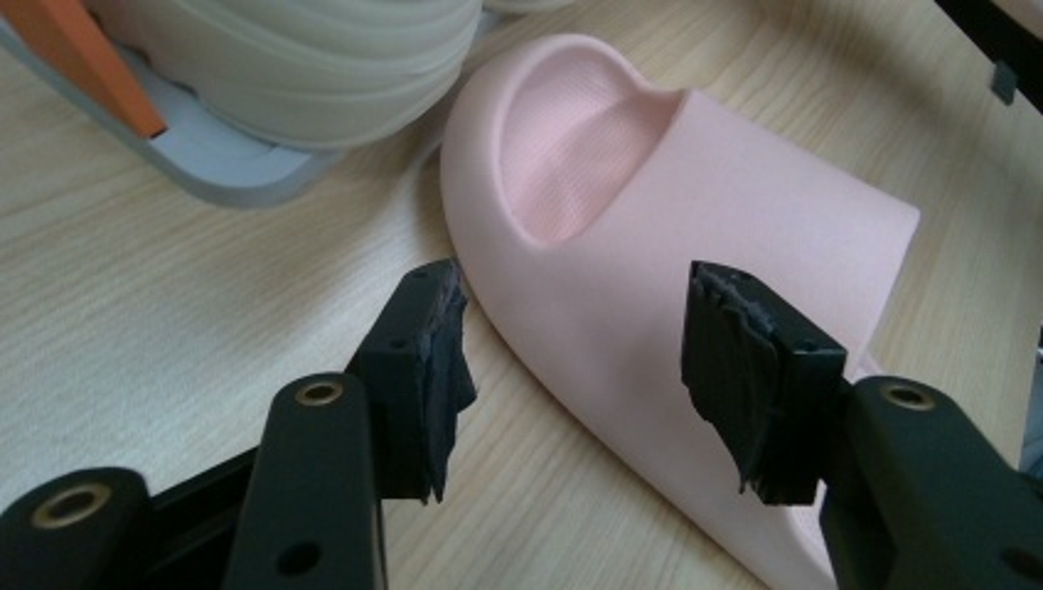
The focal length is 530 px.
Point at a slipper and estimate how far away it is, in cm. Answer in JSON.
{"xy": [576, 146], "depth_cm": 18.6}
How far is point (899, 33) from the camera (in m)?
0.380
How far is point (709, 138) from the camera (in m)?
0.154
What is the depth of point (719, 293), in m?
0.093
